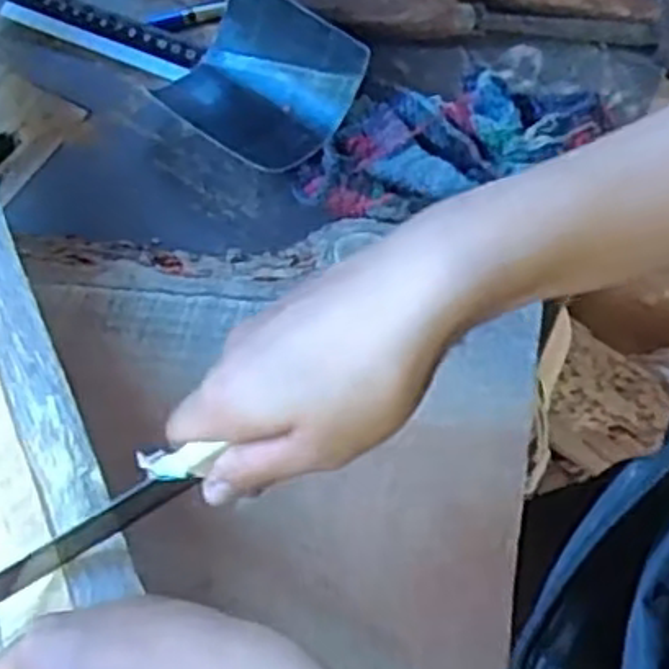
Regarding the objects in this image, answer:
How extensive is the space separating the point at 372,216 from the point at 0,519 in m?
0.240

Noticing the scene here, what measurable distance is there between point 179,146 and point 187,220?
0.178 ft

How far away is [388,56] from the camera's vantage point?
626 mm

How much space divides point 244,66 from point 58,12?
130mm

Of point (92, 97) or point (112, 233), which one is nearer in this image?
point (112, 233)

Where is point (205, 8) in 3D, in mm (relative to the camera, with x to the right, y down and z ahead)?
(-84, -212, 617)

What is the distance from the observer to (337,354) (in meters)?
0.296

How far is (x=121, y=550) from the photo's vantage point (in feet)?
1.181

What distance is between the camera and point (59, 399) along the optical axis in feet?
1.269

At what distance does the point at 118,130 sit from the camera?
0.561m

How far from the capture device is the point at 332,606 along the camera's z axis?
421 millimetres

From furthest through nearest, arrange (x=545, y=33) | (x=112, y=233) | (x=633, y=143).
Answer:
(x=545, y=33), (x=112, y=233), (x=633, y=143)

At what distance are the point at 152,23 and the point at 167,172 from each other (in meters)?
0.118

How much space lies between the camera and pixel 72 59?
1.906ft

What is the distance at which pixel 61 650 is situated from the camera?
319 mm

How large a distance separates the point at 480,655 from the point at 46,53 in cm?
42.0

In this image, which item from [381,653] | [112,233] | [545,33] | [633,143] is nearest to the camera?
[633,143]

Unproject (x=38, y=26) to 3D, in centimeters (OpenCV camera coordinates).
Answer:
(-18.7, -19.4, 59.0)

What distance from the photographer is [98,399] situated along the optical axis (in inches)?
17.48

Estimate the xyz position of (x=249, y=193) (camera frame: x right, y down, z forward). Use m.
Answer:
(-0.048, -0.080, 0.548)

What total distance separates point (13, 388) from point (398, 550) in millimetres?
180

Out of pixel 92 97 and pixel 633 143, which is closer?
pixel 633 143

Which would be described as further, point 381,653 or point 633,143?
point 381,653
